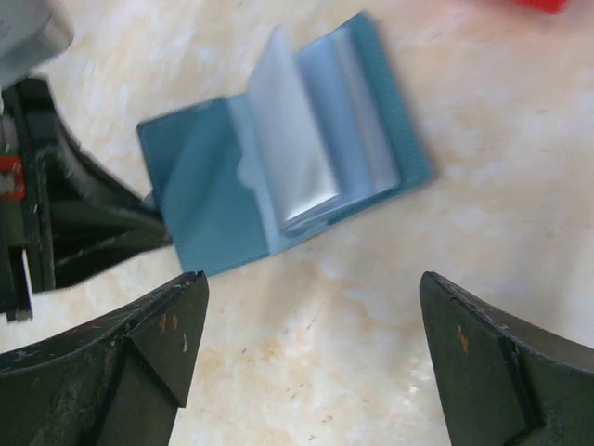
Horizontally, the card holder at column 273, row 160 is offset from the gripper to the left.
